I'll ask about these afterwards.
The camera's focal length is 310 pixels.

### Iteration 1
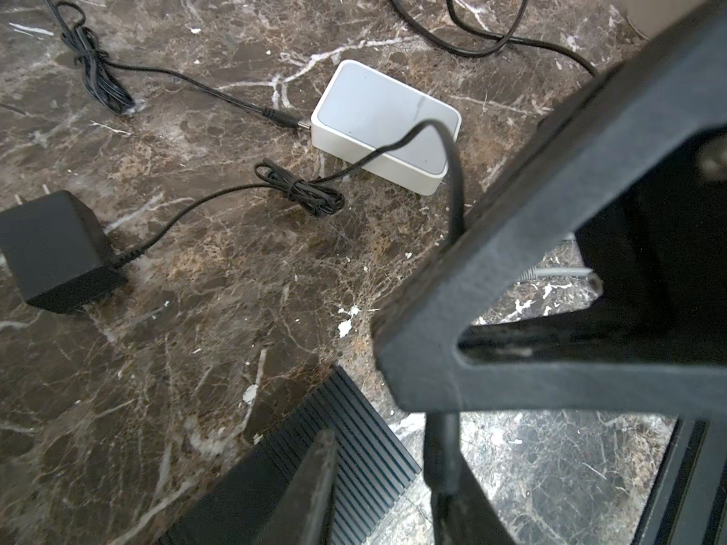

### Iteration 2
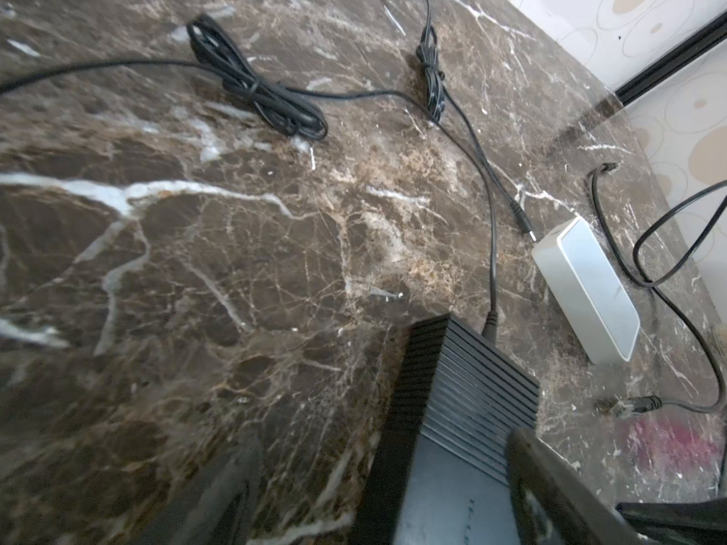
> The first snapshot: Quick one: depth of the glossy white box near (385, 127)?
About 225 mm.
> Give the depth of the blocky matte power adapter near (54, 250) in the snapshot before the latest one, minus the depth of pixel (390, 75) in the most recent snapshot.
-54 mm.
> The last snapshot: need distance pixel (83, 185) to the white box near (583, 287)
About 283 mm.
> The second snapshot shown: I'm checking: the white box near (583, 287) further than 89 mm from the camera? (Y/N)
Y.
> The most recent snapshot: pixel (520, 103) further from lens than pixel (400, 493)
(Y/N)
Y.
